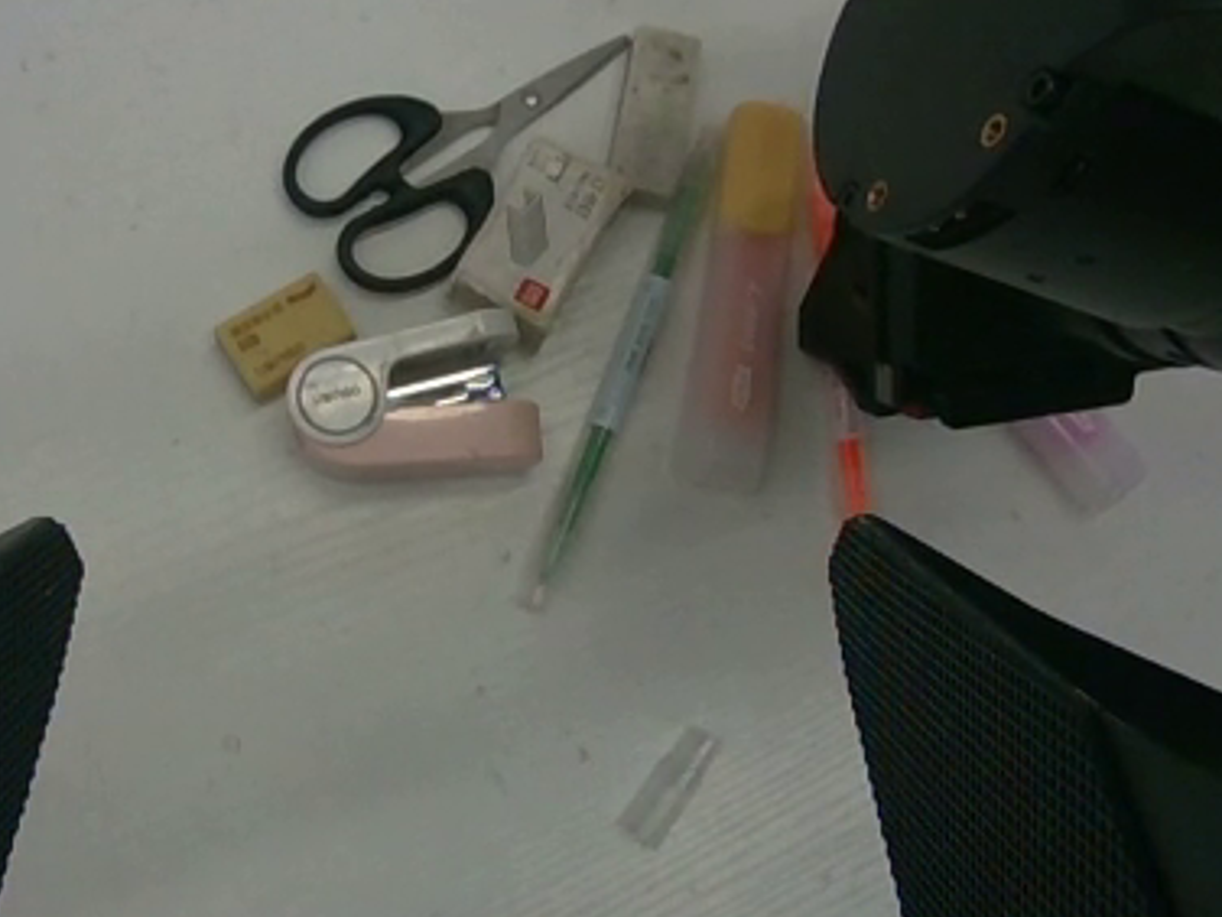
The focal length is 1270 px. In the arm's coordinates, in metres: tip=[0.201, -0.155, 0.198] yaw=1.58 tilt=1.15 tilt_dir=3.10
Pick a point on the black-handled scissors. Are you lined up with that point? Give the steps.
Black-handled scissors: at (427, 128)
Where the gripper would land, going straight down: (381, 710)
Offset right in the image ≈ 0.009 m
Offset up in the image ≈ 0.165 m
Image right, in the arm's axes = (cos(yaw), sin(yaw)) = (cos(1.58), sin(1.58)) = (-0.009, 1.000)
Image up, in the arm's axes = (-sin(yaw), cos(yaw)) = (-1.000, -0.009)
Move = offset right * image right + offset up * image up = 0.009 * (-0.009, 1.000) + 0.165 * (-1.000, -0.009) = (-0.165, 0.008) m
New position = tip + move = (0.201, -0.155) + (-0.165, 0.008) = (0.036, -0.147) m
Distance to move = sqrt((-0.165)^2 + 0.008^2) = 0.165 m
Lined up (within 0.02 m)? 0.165 >= 0.02, so no
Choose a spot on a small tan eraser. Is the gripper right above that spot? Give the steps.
Small tan eraser: at (287, 323)
Where the gripper would land, going straight down: (381, 710)
Offset right in the image ≈ -0.028 m
Offset up in the image ≈ 0.100 m
Image right, in the arm's axes = (cos(yaw), sin(yaw)) = (cos(1.58), sin(1.58)) = (-0.009, 1.000)
Image up, in the arm's axes = (-sin(yaw), cos(yaw)) = (-1.000, -0.009)
Move = offset right * image right + offset up * image up = -0.028 * (-0.009, 1.000) + 0.100 * (-1.000, -0.009) = (-0.100, -0.029) m
New position = tip + move = (0.201, -0.155) + (-0.100, -0.029) = (0.101, -0.184) m
Distance to move = sqrt((-0.100)^2 + (-0.029)^2) = 0.104 m
Lined up (within 0.02 m)? 0.104 >= 0.02, so no
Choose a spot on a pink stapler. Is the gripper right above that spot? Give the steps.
Pink stapler: at (404, 404)
Where the gripper would land, going straight down: (381, 710)
Offset right in the image ≈ 0.004 m
Offset up in the image ≈ 0.076 m
Image right, in the arm's axes = (cos(yaw), sin(yaw)) = (cos(1.58), sin(1.58)) = (-0.009, 1.000)
Image up, in the arm's axes = (-sin(yaw), cos(yaw)) = (-1.000, -0.009)
Move = offset right * image right + offset up * image up = 0.004 * (-0.009, 1.000) + 0.076 * (-1.000, -0.009) = (-0.076, 0.003) m
New position = tip + move = (0.201, -0.155) + (-0.076, 0.003) = (0.125, -0.152) m
Distance to move = sqrt((-0.076)^2 + 0.003^2) = 0.076 m
Lined up (within 0.02 m)? 0.076 >= 0.02, so no
